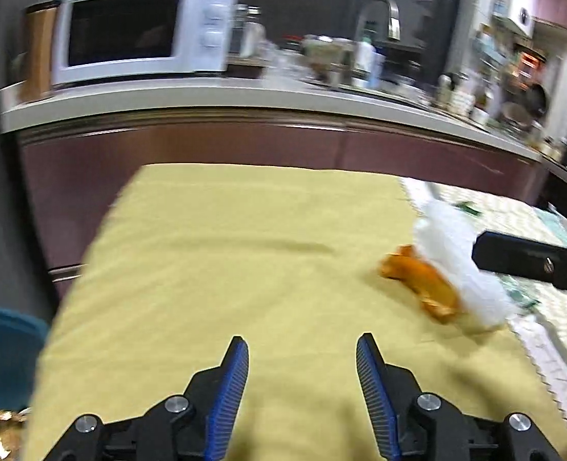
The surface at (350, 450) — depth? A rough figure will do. roughly 5 in
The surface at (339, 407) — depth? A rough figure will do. roughly 6 in
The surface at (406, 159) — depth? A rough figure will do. roughly 34 in
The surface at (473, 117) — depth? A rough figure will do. roughly 62 in
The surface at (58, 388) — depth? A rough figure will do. roughly 5 in
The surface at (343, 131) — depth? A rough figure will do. roughly 29 in
